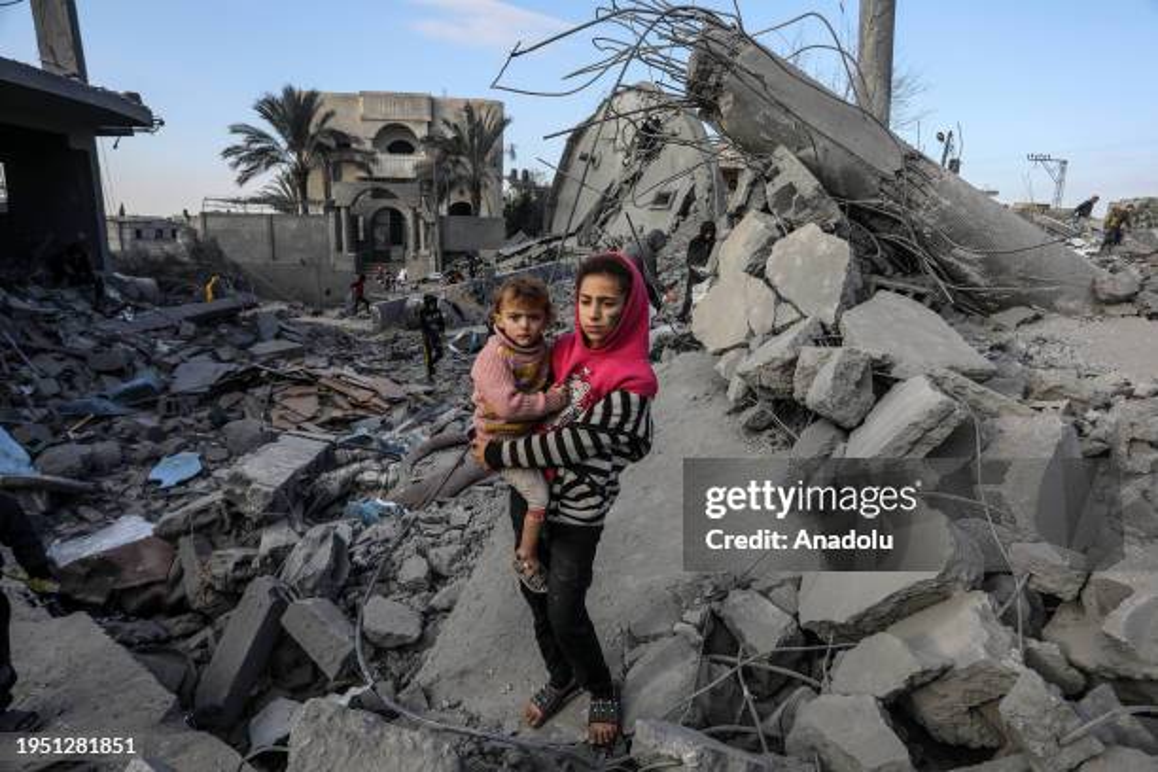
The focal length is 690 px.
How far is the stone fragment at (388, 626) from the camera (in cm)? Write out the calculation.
Endpoints: (362, 622), (423, 622)
True size ~ 28.9 cm
Size in pixels = 423 - 362 = 61 px
Distance = focal length * true size / size in pixels = 690 * 28.9 / 61 = 326.9 cm
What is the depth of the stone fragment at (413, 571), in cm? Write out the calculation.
Endpoints: (414, 554), (414, 589)
True size ~ 19.2 cm
Size in pixels = 589 - 554 = 35 px
Distance = focal length * true size / size in pixels = 690 * 19.2 / 35 = 378.5 cm
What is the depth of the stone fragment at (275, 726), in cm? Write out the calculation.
Endpoints: (283, 697), (259, 749)
True size ~ 24.6 cm
Size in pixels = sqrt((283 - 259)**2 + (749 - 697)**2) = 57 px
Distance = focal length * true size / size in pixels = 690 * 24.6 / 57 = 297.8 cm
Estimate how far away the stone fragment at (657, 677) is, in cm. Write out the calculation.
Endpoints: (676, 635), (675, 722)
True size ~ 29.7 cm
Size in pixels = sqrt((676 - 675)**2 + (722 - 635)**2) = 87 px
Distance = focal length * true size / size in pixels = 690 * 29.7 / 87 = 235.6 cm
